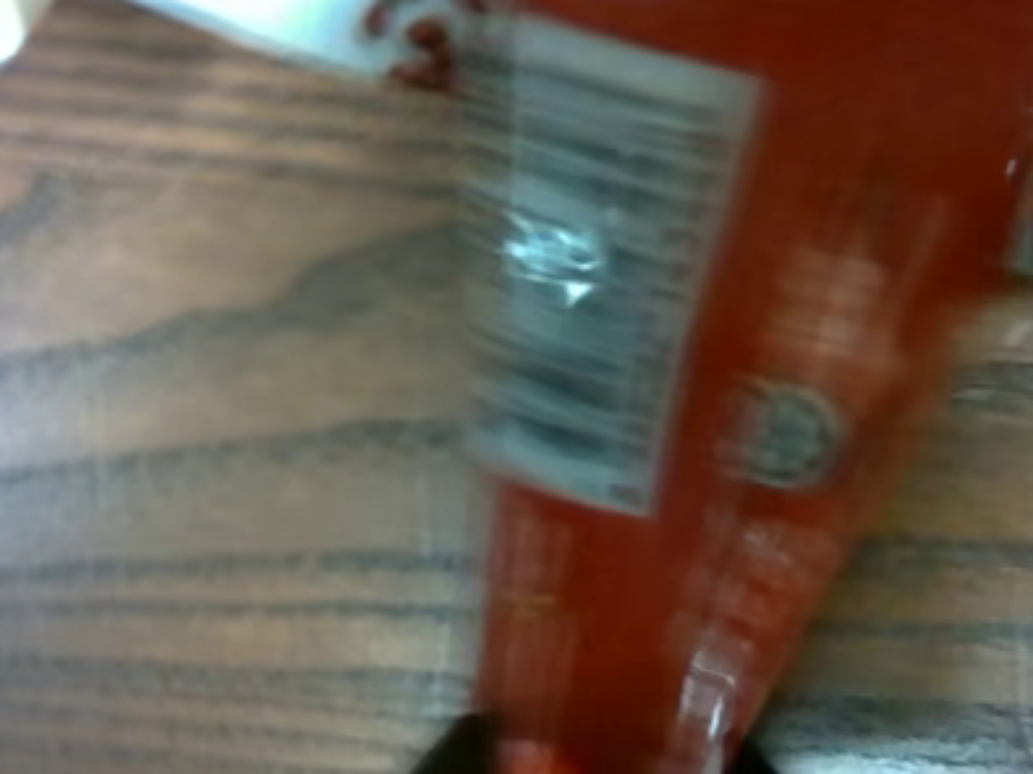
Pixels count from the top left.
Q1. Tell me how long the barcode is, end to end.
A1. roughly 44 mm

Q2. Would you mind estimating how wide the barcode is?
A2. roughly 24 mm

